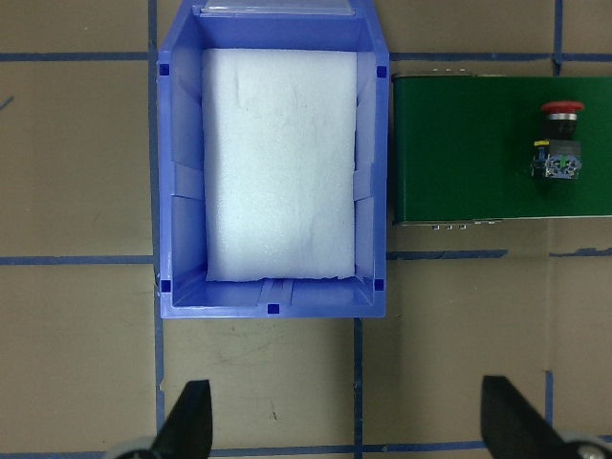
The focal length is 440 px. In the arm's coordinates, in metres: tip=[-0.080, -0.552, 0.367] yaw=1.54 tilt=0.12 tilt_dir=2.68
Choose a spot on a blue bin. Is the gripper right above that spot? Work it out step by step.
Blue bin: at (185, 292)
Spot straight below the gripper: (308, 284)
Offset right in the picture ≈ -0.120 m
Offset up in the picture ≈ 0.001 m
Picture right, in the arm's axes = (cos(yaw), sin(yaw)) = (cos(1.54), sin(1.54)) = (0.031, 1.000)
Picture up, in the arm's axes = (-sin(yaw), cos(yaw)) = (-1.000, 0.031)
Move = offset right × picture right + offset up × picture up = -0.120 × (0.031, 1.000) + 0.001 × (-1.000, 0.031) = (-0.005, -0.120) m
Target = tip + move = (-0.080, -0.552) + (-0.005, -0.120) = (-0.085, -0.672) m
Distance to move = √((-0.005)² + (-0.120)²) = 0.120 m
Lined up (within 0.02 m)? 0.120 ≥ 0.02, so no
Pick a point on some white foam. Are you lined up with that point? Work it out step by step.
White foam: at (279, 105)
Spot straight below the gripper: (308, 284)
Offset right in the picture ≈ -0.026 m
Offset up in the picture ≈ 0.198 m
Picture right, in the arm's axes = (cos(yaw), sin(yaw)) = (cos(1.54), sin(1.54)) = (0.031, 1.000)
Picture up, in the arm's axes = (-sin(yaw), cos(yaw)) = (-1.000, 0.031)
Move = offset right × picture right + offset up × picture up = -0.026 × (0.031, 1.000) + 0.198 × (-1.000, 0.031) = (-0.199, -0.020) m
Target = tip + move = (-0.080, -0.552) + (-0.199, -0.020) = (-0.279, -0.572) m
Distance to move = √((-0.199)² + (-0.020)²) = 0.200 m
Lined up (within 0.02 m)? 0.200 ≥ 0.02, so no
